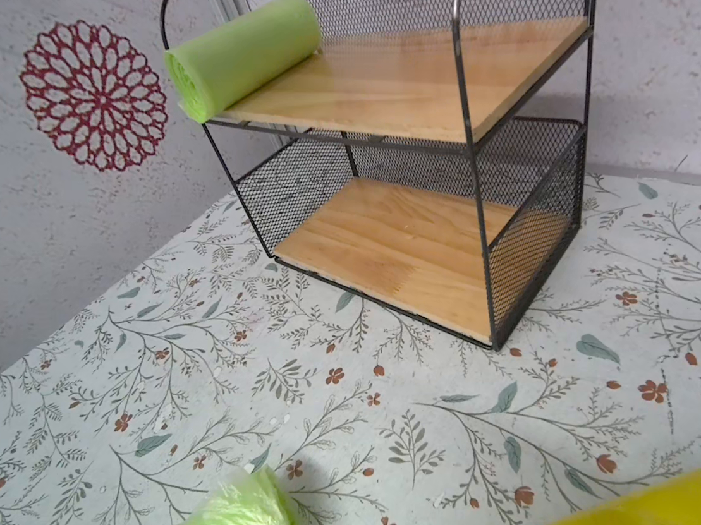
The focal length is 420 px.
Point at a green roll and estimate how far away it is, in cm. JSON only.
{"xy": [224, 64], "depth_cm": 34.9}
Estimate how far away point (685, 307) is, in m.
0.322
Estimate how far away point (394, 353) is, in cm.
37.0
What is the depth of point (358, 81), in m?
0.331
